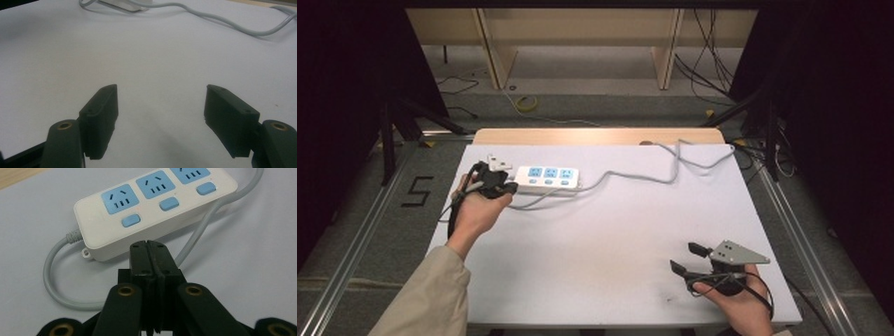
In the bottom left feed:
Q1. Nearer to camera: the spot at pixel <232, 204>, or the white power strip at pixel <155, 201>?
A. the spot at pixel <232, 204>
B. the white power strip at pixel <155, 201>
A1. B

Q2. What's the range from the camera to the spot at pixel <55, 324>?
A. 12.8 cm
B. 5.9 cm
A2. B

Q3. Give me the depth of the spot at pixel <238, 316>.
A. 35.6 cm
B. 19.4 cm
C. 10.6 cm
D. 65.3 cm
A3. B

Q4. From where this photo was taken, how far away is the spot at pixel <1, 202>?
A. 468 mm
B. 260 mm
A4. B

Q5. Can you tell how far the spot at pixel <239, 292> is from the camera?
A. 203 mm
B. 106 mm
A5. A

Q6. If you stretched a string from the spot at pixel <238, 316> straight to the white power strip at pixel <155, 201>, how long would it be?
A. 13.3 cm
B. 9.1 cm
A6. A

